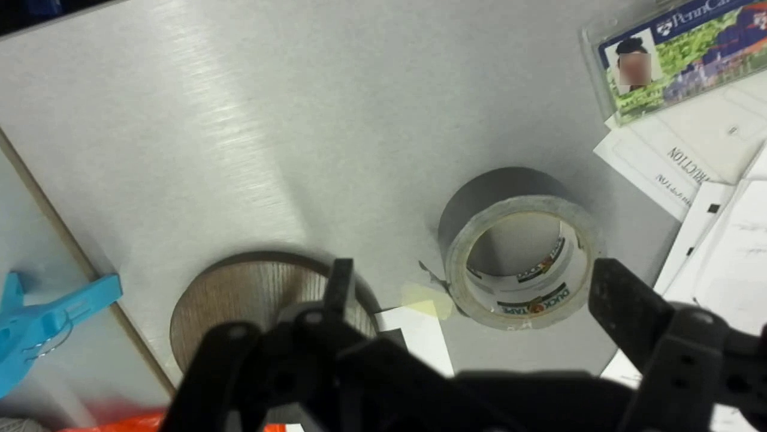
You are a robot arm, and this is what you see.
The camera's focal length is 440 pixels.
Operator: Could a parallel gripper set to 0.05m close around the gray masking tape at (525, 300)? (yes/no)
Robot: no
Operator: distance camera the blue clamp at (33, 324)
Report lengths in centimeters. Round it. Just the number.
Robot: 29
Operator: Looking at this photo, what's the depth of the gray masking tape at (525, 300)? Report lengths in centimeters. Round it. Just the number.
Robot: 32
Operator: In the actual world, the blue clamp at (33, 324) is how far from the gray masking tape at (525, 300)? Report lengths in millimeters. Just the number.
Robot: 337
